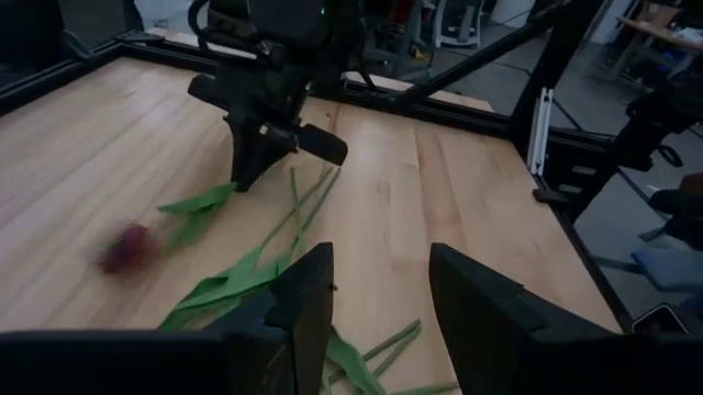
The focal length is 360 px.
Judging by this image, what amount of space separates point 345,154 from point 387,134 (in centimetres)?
22.8

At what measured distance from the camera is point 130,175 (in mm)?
392

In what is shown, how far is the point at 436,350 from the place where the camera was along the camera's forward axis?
30.1 centimetres

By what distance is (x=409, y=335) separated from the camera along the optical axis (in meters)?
0.31

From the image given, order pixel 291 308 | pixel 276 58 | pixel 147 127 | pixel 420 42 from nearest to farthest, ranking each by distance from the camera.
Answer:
pixel 291 308 < pixel 276 58 < pixel 147 127 < pixel 420 42

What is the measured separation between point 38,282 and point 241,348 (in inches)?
13.33

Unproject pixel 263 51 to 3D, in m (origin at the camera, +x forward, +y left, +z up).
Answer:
(0.339, 0.087, 0.143)

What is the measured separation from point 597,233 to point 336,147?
7.399ft

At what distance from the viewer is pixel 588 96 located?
3.75 metres

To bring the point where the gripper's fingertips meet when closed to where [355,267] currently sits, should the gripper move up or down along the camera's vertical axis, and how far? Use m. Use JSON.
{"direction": "down", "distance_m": 0.047}

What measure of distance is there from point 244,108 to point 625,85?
5.64 metres

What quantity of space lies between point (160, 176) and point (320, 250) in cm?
37.0

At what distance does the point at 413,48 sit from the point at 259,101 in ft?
10.27

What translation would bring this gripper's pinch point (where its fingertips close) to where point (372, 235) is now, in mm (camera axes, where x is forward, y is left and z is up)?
(284, -11, -19)

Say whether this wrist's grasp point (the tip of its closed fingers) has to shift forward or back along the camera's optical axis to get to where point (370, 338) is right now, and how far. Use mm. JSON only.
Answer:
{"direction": "forward", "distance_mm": 187}

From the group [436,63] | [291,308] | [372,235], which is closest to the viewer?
[291,308]

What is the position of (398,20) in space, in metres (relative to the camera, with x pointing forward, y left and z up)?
(3.041, -0.380, 1.552)

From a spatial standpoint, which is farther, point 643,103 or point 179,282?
point 643,103

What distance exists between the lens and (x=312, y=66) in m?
0.34

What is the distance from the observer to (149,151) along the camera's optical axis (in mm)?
430

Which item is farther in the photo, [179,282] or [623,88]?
[623,88]

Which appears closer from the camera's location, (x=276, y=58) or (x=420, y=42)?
(x=276, y=58)

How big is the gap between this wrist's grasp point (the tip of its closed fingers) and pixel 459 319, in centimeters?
3.2

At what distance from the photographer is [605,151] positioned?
677 mm

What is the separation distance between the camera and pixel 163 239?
0.33m

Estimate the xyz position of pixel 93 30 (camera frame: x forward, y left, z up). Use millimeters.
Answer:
(2492, 1841, 1210)

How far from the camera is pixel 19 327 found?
0.817 feet
